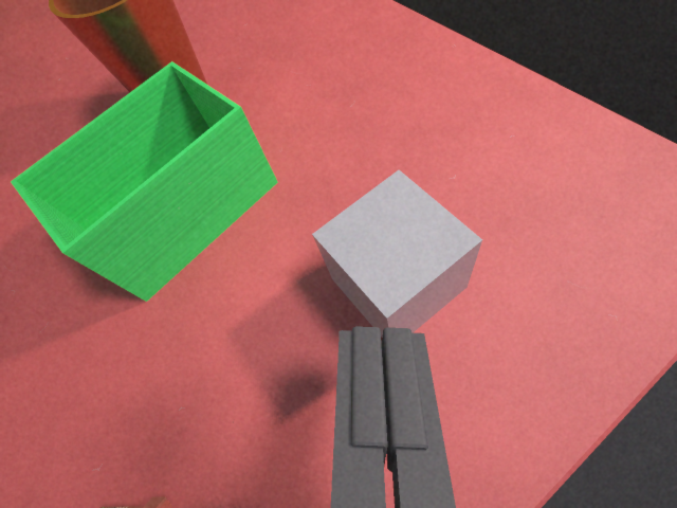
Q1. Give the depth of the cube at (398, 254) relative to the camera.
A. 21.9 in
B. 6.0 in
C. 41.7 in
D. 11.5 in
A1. B

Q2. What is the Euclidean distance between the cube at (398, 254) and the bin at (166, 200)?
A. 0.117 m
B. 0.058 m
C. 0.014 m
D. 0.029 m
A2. A

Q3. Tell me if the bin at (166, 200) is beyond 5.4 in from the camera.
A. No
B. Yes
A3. B

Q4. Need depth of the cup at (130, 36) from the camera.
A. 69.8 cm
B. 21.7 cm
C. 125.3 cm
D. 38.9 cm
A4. B

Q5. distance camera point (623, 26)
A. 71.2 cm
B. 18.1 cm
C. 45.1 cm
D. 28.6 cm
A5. C

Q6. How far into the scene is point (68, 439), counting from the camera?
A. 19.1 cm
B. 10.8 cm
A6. A

